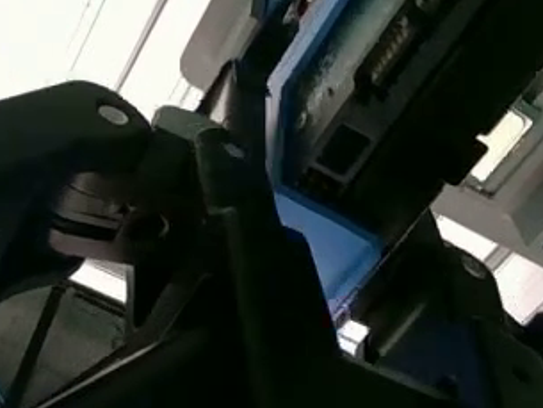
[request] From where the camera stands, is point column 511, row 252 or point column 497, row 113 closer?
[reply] Point column 497, row 113
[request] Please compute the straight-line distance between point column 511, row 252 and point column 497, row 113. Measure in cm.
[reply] 20.7 centimeters
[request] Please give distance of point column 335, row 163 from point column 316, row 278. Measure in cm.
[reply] 3.3 centimeters
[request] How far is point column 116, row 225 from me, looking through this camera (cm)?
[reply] 10.7 centimeters
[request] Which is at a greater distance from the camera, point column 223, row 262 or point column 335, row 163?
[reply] Point column 335, row 163
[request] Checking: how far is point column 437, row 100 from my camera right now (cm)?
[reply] 11.2 centimeters
